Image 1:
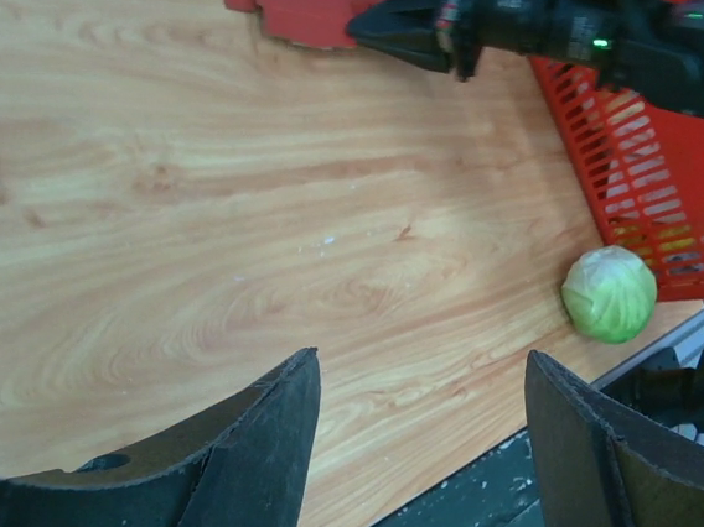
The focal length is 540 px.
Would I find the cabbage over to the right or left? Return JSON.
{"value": "right"}
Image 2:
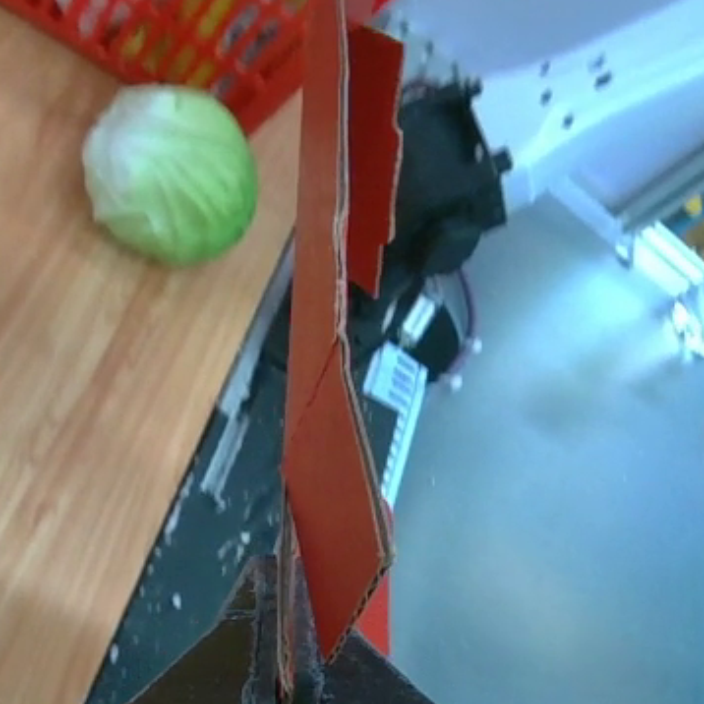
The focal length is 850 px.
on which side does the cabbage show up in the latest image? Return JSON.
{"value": "left"}
